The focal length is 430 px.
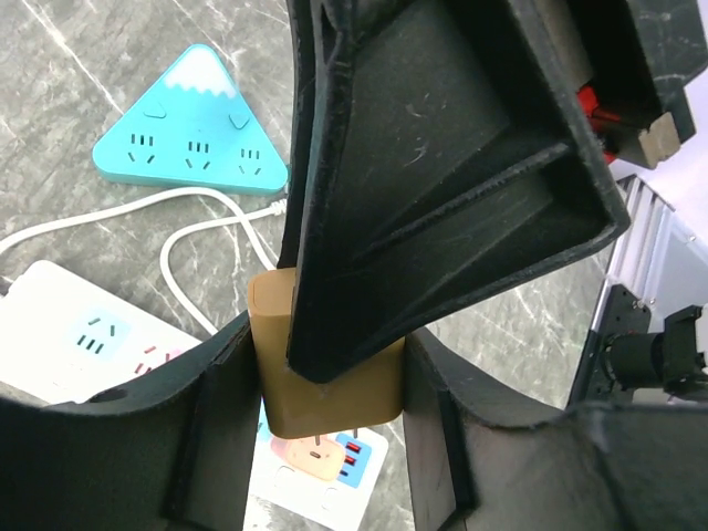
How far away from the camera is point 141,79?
380 mm

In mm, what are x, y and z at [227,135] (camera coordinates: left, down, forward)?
(105, -111, 361)

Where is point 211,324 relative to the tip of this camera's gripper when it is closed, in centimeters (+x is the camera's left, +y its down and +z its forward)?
(11.0, 2.9, 20.7)

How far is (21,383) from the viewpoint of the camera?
0.274m

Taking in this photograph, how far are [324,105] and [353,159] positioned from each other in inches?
0.48

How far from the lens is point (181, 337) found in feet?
1.041

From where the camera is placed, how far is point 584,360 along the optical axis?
20.17 inches

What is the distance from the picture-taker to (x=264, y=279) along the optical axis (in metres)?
0.121

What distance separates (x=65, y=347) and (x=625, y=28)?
0.335 metres

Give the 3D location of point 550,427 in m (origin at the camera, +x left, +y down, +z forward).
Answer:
(-0.019, 0.015, 0.042)

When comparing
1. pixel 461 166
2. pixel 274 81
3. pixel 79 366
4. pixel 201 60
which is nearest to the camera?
pixel 461 166

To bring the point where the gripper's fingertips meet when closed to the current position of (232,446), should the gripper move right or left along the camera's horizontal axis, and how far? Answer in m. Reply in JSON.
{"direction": "left", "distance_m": 0.022}

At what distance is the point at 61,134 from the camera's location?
13.56 inches

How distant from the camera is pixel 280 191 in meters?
0.396

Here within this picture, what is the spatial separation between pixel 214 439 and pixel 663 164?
73.2 centimetres

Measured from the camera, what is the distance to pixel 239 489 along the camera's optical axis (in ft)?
0.356

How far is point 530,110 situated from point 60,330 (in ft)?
1.049

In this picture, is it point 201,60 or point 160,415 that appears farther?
point 201,60

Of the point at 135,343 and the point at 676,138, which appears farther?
the point at 135,343

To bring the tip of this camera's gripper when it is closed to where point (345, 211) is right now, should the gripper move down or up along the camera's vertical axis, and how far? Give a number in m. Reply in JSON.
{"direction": "up", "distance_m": 0.029}

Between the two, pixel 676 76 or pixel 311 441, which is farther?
pixel 311 441

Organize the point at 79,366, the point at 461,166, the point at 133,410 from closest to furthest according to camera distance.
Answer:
the point at 133,410 < the point at 461,166 < the point at 79,366

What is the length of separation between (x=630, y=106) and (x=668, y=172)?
27.08 inches

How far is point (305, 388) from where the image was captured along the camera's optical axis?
118 mm

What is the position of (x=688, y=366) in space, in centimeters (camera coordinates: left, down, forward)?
(-31.4, 9.2, 40.0)

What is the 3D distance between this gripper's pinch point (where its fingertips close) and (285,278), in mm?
34

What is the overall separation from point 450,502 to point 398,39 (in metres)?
0.077
